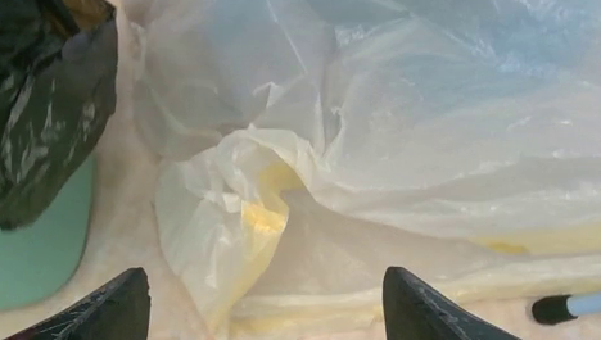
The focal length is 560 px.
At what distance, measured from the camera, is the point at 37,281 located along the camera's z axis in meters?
0.373

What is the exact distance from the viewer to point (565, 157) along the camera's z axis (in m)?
0.294

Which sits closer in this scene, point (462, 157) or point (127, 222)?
point (462, 157)

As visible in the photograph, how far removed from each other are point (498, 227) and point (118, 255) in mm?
277

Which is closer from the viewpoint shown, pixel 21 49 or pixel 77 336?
pixel 77 336

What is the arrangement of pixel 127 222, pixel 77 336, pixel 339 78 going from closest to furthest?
pixel 77 336 < pixel 339 78 < pixel 127 222

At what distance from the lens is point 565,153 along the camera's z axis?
29.5 cm

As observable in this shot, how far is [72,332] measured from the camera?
0.093 m

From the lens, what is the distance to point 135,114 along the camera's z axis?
45.5cm

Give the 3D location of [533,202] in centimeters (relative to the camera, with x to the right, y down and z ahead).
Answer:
(12.7, 1.8, 30.7)

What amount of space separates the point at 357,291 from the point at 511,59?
0.593 ft

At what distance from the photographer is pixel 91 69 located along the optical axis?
0.971 ft

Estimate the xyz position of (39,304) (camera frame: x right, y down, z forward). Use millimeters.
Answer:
(-196, 101, 403)

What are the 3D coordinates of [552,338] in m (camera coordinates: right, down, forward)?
(0.176, 0.118, 0.386)

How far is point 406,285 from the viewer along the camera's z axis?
0.127 m

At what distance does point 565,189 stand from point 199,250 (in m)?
0.213

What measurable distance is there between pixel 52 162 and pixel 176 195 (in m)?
0.108

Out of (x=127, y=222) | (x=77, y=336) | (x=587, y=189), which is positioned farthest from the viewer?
(x=127, y=222)

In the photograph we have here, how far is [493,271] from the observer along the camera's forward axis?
0.367 m

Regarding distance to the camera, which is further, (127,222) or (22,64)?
(127,222)

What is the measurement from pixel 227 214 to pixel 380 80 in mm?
126

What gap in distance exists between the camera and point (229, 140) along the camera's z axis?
1.186 ft

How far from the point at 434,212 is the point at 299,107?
4.11 inches
